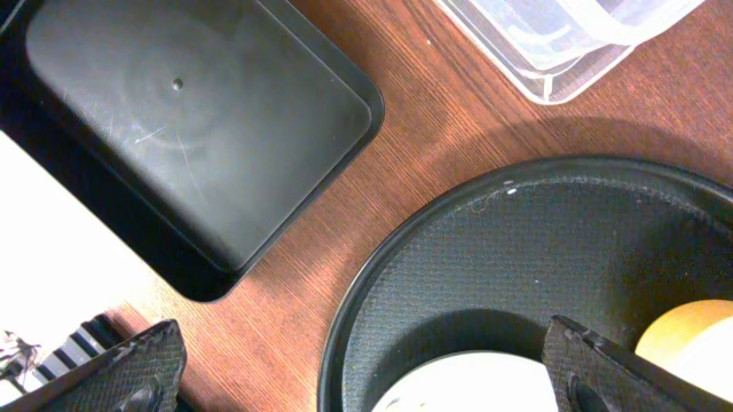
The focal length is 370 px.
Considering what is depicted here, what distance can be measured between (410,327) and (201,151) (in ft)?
0.671

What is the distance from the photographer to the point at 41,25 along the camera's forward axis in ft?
0.895

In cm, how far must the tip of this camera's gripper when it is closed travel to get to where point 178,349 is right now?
4.7

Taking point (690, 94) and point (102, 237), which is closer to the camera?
point (690, 94)

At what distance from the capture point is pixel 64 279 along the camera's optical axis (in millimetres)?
297

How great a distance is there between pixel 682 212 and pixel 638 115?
0.244 ft

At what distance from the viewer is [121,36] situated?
0.884 ft

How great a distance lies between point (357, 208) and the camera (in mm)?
275

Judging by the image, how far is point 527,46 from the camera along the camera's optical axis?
9.78 inches

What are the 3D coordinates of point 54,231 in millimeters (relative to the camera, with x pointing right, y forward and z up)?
(-250, 293, -19)

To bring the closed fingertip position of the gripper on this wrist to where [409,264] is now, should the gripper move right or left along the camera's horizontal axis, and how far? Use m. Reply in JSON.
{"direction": "right", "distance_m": 0.031}

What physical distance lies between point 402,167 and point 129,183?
207 mm

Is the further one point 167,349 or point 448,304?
point 448,304

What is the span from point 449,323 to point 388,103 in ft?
0.550

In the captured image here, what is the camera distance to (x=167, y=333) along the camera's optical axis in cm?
8.7

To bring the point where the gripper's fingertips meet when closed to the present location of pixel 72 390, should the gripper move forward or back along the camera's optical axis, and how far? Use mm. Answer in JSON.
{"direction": "back", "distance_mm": 34}

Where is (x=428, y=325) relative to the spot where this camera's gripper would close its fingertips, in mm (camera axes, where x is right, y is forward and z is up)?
(47, 184, -55)

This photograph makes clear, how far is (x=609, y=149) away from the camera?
0.848 feet

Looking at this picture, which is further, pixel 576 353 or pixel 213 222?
pixel 213 222

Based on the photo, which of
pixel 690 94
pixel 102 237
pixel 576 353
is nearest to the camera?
pixel 576 353

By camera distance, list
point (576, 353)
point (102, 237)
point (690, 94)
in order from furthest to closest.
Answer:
point (102, 237) > point (690, 94) > point (576, 353)

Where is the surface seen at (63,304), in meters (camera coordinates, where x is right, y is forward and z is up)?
(-0.248, 0.299, -0.080)

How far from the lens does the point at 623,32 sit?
15.4cm

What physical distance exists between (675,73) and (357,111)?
0.714ft

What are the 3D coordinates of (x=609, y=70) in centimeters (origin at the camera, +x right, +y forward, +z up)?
(16.6, 25.2, 9.4)

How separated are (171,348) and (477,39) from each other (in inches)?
9.94

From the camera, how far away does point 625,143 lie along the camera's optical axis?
0.844 feet
